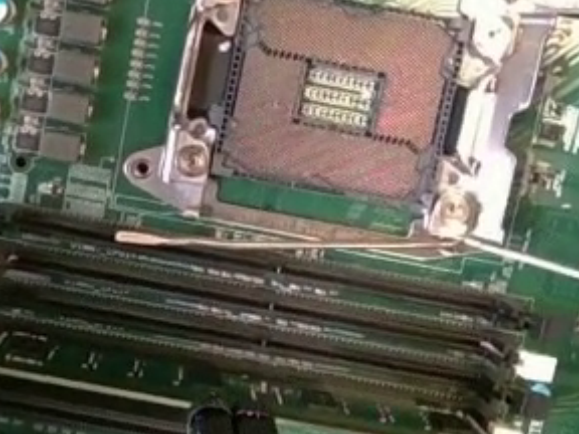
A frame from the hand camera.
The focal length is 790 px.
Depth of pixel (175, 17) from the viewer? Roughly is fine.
approximately 20cm
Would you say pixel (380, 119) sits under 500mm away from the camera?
yes
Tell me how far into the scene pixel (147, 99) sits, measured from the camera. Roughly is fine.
approximately 20cm
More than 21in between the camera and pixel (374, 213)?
no
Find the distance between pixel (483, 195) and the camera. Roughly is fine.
approximately 21cm
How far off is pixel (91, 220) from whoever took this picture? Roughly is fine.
approximately 21cm
